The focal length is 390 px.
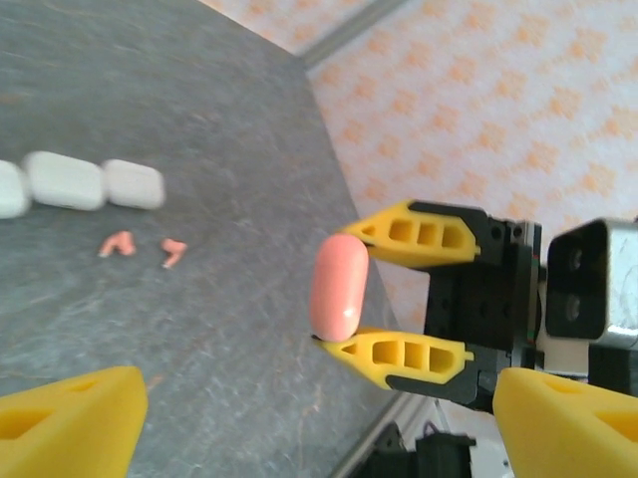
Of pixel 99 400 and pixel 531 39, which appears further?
pixel 531 39

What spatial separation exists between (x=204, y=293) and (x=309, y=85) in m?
0.590

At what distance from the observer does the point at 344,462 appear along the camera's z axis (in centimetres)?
50.7

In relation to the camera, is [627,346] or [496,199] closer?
[627,346]

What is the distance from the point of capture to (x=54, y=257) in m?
0.309

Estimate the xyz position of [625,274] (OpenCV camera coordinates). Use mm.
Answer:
(102, 11, 127)

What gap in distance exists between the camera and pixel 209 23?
23.99 inches

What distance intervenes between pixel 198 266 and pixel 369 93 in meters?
0.590

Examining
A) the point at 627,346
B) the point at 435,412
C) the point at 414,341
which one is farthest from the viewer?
the point at 435,412

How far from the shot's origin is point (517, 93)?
69.6cm

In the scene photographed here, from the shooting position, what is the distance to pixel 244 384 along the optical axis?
42.0cm

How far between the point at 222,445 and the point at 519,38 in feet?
2.563

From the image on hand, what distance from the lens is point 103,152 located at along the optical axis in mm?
377

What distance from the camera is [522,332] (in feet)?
0.582

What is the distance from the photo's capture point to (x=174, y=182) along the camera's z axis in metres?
0.439

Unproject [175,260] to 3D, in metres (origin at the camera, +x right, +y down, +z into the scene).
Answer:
(-0.142, 0.021, 0.402)

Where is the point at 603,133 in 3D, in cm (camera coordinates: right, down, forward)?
(47.7, -17.5, 64.0)

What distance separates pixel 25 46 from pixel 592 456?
0.469m

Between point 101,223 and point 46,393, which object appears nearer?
point 46,393

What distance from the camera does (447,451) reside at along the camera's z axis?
471 mm

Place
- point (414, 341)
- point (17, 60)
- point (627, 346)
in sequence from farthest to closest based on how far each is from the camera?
point (17, 60) > point (414, 341) > point (627, 346)

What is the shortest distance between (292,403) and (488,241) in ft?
1.182

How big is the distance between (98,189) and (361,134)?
24.44 inches
